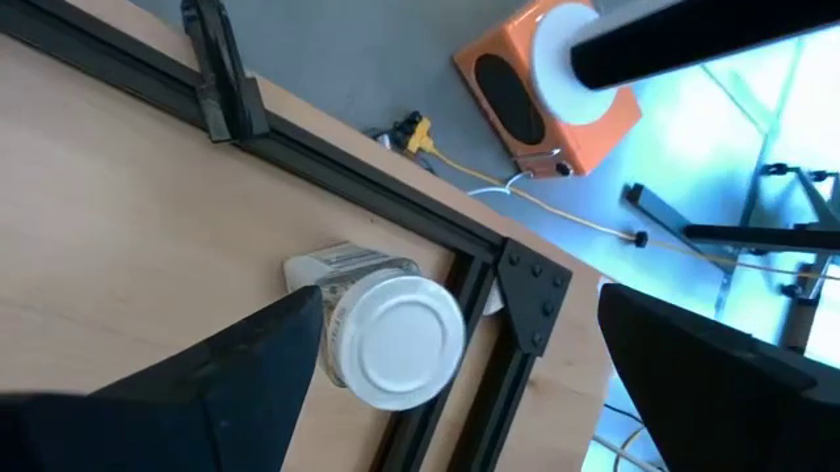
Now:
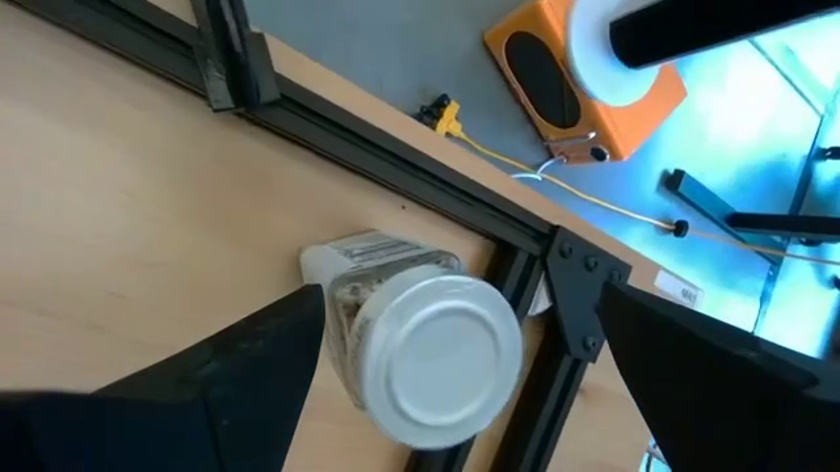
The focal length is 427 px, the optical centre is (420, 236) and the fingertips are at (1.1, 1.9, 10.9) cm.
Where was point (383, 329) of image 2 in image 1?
[355, 318]
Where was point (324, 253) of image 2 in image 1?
[306, 262]
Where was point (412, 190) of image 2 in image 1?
[380, 207]
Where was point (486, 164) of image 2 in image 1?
[444, 184]
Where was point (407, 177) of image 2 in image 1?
[376, 196]
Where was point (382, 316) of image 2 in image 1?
[354, 308]
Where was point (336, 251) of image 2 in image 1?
[316, 260]
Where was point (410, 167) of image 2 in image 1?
[379, 187]
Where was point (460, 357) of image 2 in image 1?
[415, 339]
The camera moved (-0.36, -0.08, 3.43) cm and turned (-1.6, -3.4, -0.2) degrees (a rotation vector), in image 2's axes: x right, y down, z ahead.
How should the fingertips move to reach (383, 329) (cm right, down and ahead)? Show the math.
Same point in image 1: (355, 318)
Lens distortion: small
Corrected for the turn = (355, 318) rotated by (1.6, 3.4, 0.2) degrees = (381, 305)
Disparity in y = 305 − 329 = -24 px
Pixels from centre = 305 − 236 = 69 px
Depth = (focal length × move down − pixels from centre × move ahead) / disparity = (427 × (-0.08) − 69 × 3.43) / (-24) = (-34.16 − 236.67) / (-24) = -270.83 / (-24) = 11.3 cm
Right of the camera = (x − centre x) × depth / focal length = (383 − 420) × 11.3 / 427 = -1.0 cm
Down from the camera = (y − centre y) × depth / focal length = (329 − 236) × 11.3 / 427 = 2.5 cm
From the fingertips = (right, down, depth) − fingertips = (-1.0, 2.5, 11.3) − (1.1, 1.9, 10.9) = (-2.1, 0.6, 0.4) cm
Between the fingers? maybe
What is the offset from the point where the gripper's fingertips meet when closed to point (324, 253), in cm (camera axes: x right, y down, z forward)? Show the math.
Same point in image 1: (306, 262)
Lens distortion: small
Corrected for the turn = (306, 262) rotated by (1.6, 3.4, 0.2) degrees = (333, 249)
Disparity in x = 333 − 324 = 9 px, too small to triangulate
Depth ≈ 17.1 cm
Right of the camera = (x − centre x) × depth / focal length = (324 − 420) × 17.1 / 427 = -3.8 cm
Down from the camera = (y − centre y) × depth / focal length = (253 − 236) × 17.1 / 427 = 0.7 cm
From the fingertips = (right, down, depth) − fingertips = (-3.8, 0.7, 17.1) − (1.1, 1.9, 10.9) = (-4.9, -1.2, 6.2) cm
Between the fingers? no
